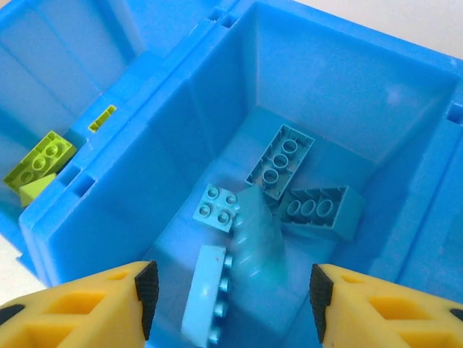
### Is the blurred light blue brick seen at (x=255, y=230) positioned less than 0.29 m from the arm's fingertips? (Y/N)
Y

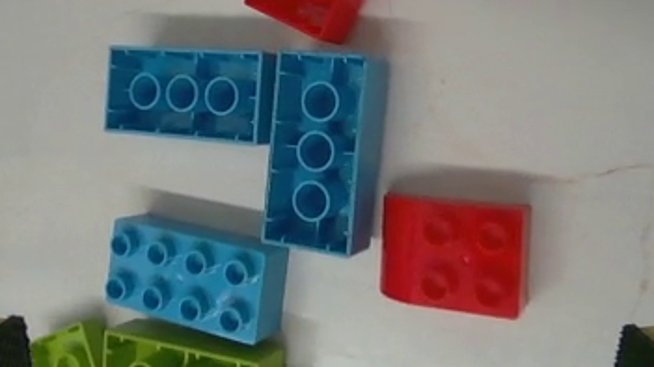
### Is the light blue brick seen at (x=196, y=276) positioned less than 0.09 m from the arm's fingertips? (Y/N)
N

